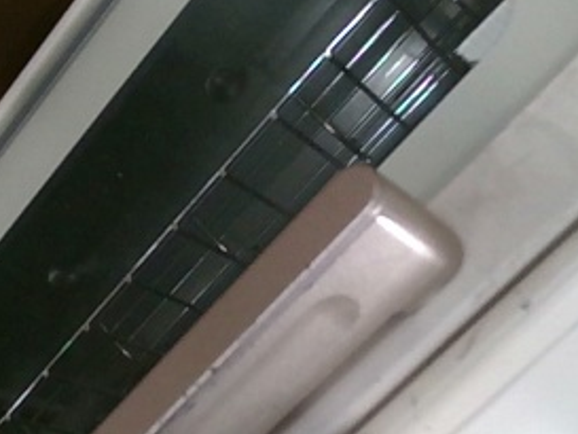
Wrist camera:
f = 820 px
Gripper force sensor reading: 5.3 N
(1) What distance separates the silver bar handle at column 233, row 373 from the camera?
Solution: The depth is 13.5 cm.
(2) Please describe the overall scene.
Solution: The photo is a tilted close-up of a pinkish-silver bar with a rounded end, lying diagonally across the lower part of the view. Behind it is a dark, glossy panel through which a wire grid can be seen, bordered by pale, light-coloured surfaces.
(3) Distance of pixel column 422, row 422 from the lens?
Solution: Roughly 14.2 cm from the viewpoint.
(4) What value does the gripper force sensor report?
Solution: 5.3 N
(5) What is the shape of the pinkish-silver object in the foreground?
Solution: It is a long bar with a rounded end.
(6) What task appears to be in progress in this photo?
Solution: The camera appears to be close to a handle-like bar, possibly in order to open or close something, although no action is clearly visible.
